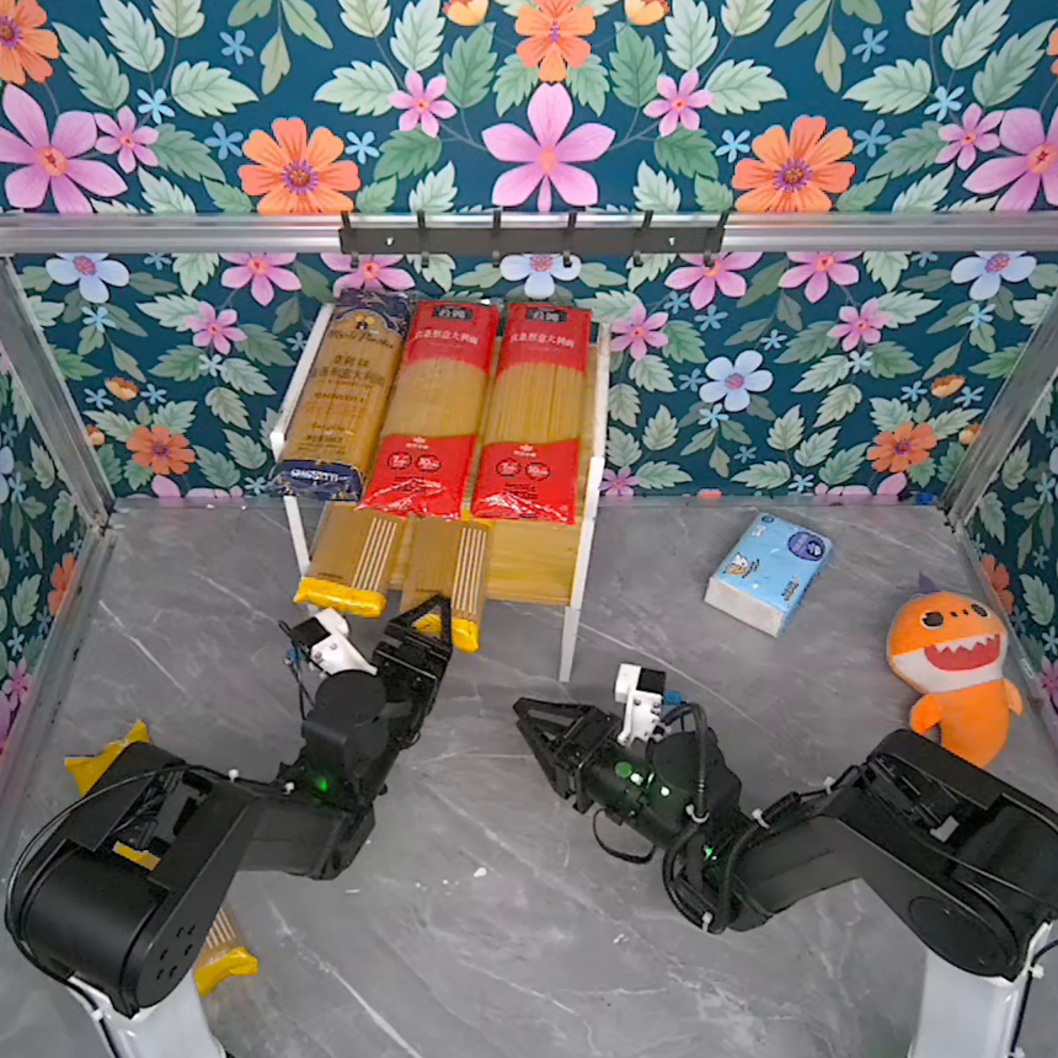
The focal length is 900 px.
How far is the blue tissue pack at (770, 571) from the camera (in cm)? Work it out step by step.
Endpoints: (732, 548), (807, 594)
True span ≈ 10.3 cm
Apparent span = √((807 − 732)² + (594 − 548)²) = 88 px
Distance from the camera = focal length × true span ÷ apparent span = 900 × 10.3 ÷ 88 = 105.3 cm
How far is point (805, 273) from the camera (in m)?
1.007
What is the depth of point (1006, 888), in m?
0.478
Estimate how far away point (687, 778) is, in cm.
71.2
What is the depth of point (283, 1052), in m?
0.812
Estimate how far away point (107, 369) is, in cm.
110.6
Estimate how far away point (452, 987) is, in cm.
84.7
